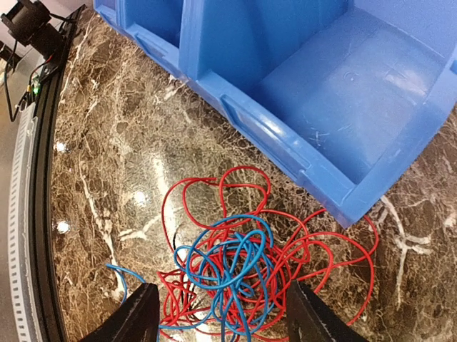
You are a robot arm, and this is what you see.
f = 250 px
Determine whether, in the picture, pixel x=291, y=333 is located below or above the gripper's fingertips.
below
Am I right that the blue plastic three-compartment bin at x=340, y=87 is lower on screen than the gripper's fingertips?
no
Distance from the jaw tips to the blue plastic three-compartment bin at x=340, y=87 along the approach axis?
14.1 cm
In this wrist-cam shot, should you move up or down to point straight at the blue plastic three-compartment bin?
up
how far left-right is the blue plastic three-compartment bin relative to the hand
10.3 cm right
